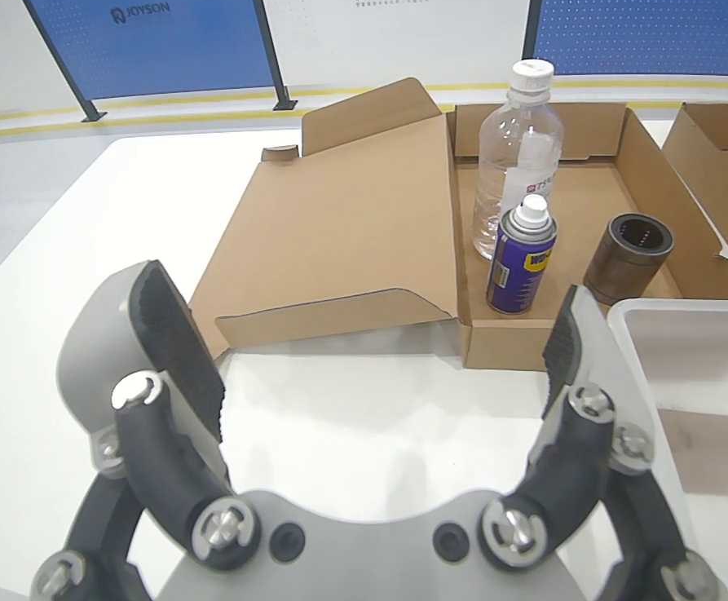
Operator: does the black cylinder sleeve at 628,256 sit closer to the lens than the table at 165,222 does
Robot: Yes.
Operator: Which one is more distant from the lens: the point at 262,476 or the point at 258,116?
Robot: The point at 258,116.
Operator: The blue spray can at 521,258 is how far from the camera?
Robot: 29.8 cm.
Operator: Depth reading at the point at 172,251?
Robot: 46.4 cm.
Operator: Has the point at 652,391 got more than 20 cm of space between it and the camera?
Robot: Yes.
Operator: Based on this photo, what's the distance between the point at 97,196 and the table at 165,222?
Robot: 15.1 cm.
